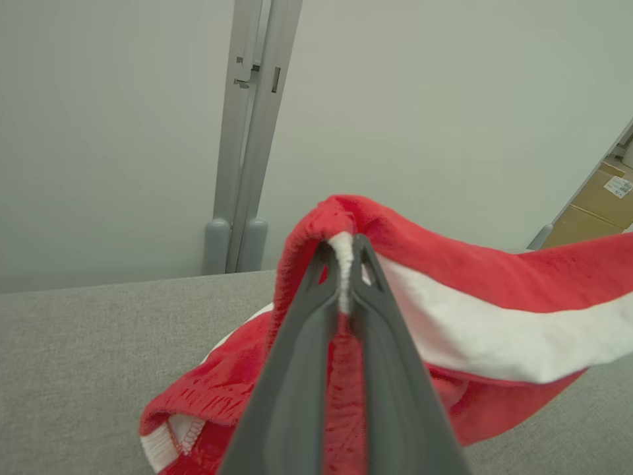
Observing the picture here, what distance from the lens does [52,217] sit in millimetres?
469

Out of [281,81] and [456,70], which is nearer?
[281,81]

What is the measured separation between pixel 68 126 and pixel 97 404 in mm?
369

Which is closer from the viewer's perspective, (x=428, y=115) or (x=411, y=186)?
(x=428, y=115)

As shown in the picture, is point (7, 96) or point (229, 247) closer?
point (7, 96)

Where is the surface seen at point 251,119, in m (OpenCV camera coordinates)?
(-0.096, -0.177, 0.480)

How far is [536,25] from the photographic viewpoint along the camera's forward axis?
0.54 metres

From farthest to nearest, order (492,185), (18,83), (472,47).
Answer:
(492,185) > (472,47) > (18,83)

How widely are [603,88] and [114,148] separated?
1023mm

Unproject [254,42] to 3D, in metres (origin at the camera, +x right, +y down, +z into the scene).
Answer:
(-0.081, -0.257, 0.415)

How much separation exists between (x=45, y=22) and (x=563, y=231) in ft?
4.76

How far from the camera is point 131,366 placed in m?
0.21

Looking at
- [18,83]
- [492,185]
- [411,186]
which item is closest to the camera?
[18,83]

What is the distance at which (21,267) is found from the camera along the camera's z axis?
1.641 ft

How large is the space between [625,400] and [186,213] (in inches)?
24.66

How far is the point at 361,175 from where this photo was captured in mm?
616

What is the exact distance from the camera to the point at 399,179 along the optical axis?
655 mm

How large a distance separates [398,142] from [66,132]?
0.51m

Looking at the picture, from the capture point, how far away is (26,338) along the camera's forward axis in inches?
8.35

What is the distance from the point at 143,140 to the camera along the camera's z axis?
1.467 ft

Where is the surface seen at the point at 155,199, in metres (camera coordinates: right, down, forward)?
(-0.248, -0.059, 0.506)

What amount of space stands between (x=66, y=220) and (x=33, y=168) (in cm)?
8.7

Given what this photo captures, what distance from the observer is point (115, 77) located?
0.39 metres
